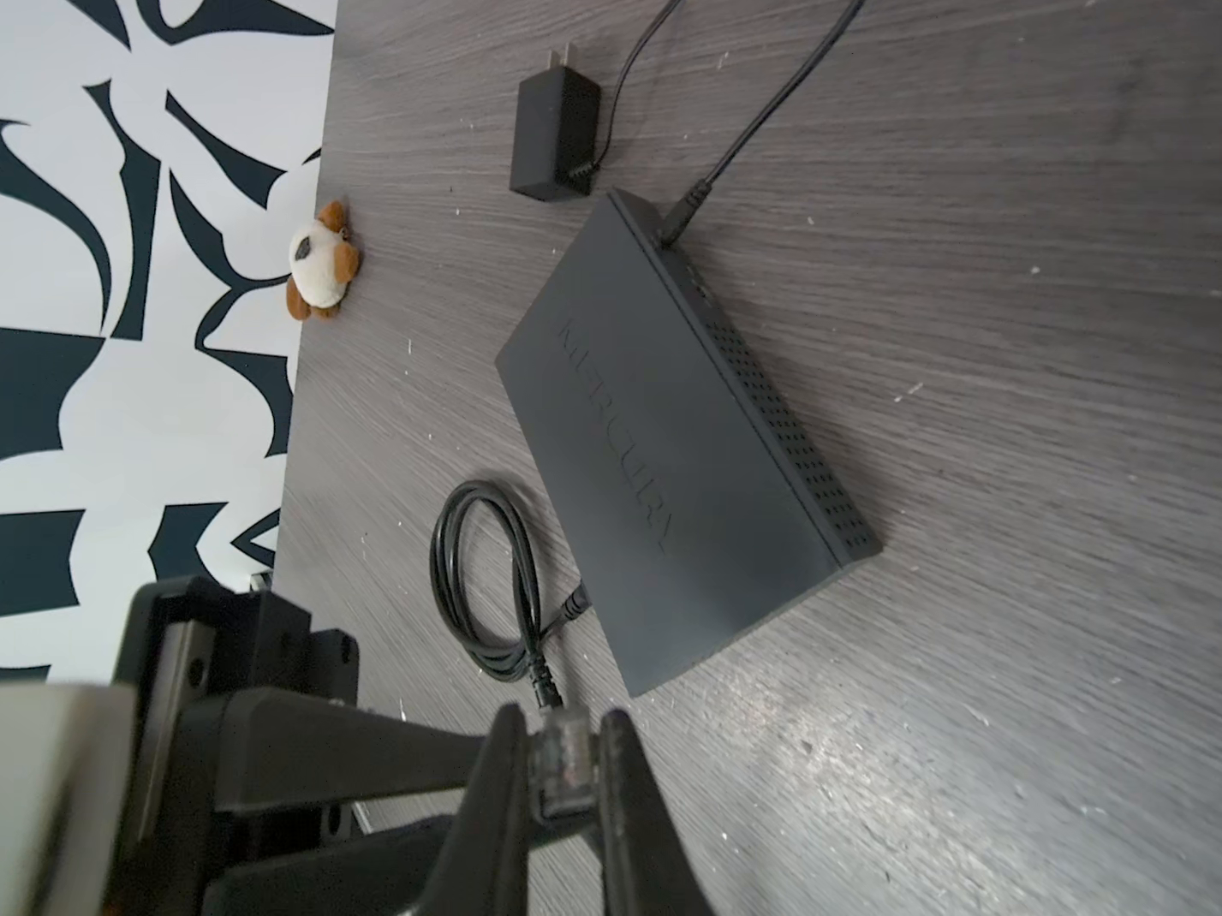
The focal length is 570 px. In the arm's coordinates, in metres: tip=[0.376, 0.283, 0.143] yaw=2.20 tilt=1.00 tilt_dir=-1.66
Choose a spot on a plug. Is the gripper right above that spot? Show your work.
Plug: pixel (565, 765)
Going straight down, the gripper lands at: (885, 615)
Gap right in the picture ≈ 0.006 m, ignoring height (the point only appears left of the landing spot because of the viewpoint)
Gap up in the picture ≈ -0.001 m
Picture right, in the arm's axes = (cos(yaw), sin(yaw)) = (cos(2.20), sin(2.20)) = (-0.589, 0.808)
Picture up, in the arm's axes = (-sin(yaw), cos(yaw)) = (-0.808, -0.589)
Move = gap right · picture right + gap up · picture up = 0.006 · (-0.589, 0.808) + (-0.001) · (-0.808, -0.589) = (-0.003, 0.005) m
Target = tip + move = (0.376, 0.283) + (-0.003, 0.005) = (0.373, 0.288) m
Distance to move = √((-0.003)² + 0.005²) = 0.006 m
Lined up (within 0.02 m)? 0.006 < 0.02, so yes
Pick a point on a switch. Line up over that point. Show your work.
Switch: pixel (676, 457)
Going straight down, the gripper lands at: (885, 615)
Gap right in the picture ≈ -0.058 m
Gap up in the picture ≈ 0.046 m
Picture right, in the arm's axes = (cos(yaw), sin(yaw)) = (cos(2.20), sin(2.20)) = (-0.589, 0.808)
Picture up, in the arm's axes = (-sin(yaw), cos(yaw)) = (-0.808, -0.589)
Move = gap right · picture right + gap up · picture up = -0.058 · (-0.589, 0.808) + 0.046 · (-0.808, -0.589) = (-0.003, -0.074) m
Target = tip + move = (0.376, 0.283) + (-0.003, -0.074) = (0.373, 0.209) m
Distance to move = √((-0.003)² + (-0.074)²) = 0.074 m
Lined up before the move (within 0.02 m)? 0.074 ≥ 0.02, so no
